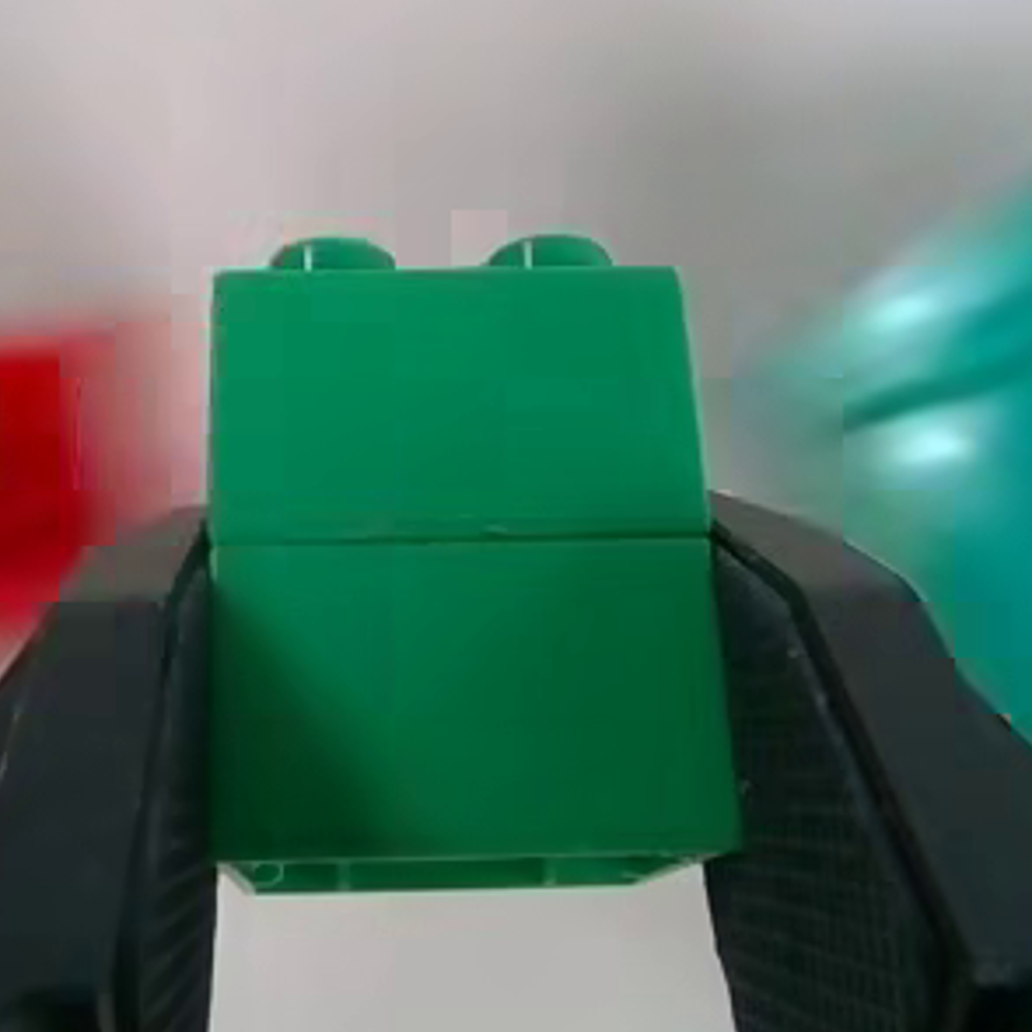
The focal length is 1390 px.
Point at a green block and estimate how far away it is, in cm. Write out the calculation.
Pixel: (446, 715)
Endpoints: (216, 720), (727, 710)
Size in pixels = sqrt((727 - 216)**2 + (720 - 710)**2) = 511 px
Actual size ~ 3.1 cm
Distance = focal length * actual size / size in pixels = 1390 * 3.1 / 511 = 8.4 cm
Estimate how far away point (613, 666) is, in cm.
8.4
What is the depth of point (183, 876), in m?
0.072
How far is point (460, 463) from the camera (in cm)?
8.9
